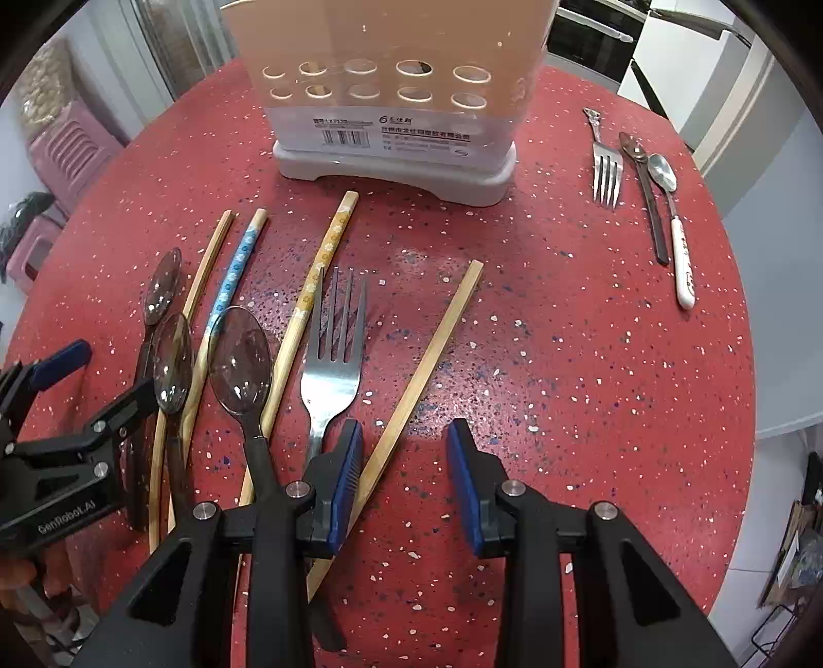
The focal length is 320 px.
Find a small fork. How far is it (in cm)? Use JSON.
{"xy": [329, 384], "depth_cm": 13.2}
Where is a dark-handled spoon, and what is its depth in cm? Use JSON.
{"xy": [161, 288], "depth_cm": 14.3}
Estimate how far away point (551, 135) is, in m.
0.197
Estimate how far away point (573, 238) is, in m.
0.159
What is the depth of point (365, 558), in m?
0.111
